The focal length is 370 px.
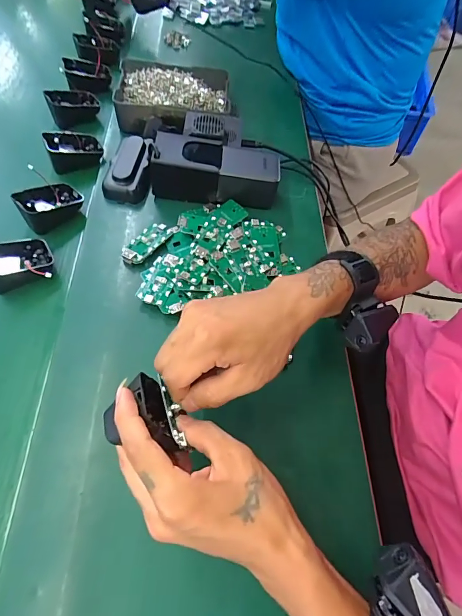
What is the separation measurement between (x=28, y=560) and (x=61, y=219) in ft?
1.16

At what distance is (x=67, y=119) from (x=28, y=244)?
0.24 meters

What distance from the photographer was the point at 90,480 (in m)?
0.31

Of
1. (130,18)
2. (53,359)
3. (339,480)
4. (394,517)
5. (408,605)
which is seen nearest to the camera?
(408,605)

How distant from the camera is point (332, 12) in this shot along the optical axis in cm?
57.2

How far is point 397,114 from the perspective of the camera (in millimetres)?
678

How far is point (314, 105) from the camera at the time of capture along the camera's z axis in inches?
26.43

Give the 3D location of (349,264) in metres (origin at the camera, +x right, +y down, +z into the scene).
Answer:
(0.107, -0.040, 0.328)

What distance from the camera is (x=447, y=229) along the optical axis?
1.152 feet

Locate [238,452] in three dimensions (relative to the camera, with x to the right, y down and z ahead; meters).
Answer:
(0.006, 0.098, 0.251)

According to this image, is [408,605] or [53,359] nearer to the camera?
[408,605]

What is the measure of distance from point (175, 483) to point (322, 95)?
684mm

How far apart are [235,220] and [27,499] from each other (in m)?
0.35

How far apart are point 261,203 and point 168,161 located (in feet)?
0.42

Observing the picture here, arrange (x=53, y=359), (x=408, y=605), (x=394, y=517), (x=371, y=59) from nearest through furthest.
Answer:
(x=408, y=605), (x=53, y=359), (x=394, y=517), (x=371, y=59)

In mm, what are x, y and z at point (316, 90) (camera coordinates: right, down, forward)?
(155, -392, 656)

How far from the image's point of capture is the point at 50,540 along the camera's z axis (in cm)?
29.0

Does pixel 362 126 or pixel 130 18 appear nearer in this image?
pixel 362 126

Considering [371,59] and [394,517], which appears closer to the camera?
[394,517]

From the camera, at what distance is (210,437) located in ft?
0.84

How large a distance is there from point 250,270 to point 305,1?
46.8 cm

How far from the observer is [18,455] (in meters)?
0.33

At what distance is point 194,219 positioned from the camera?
43.9 cm
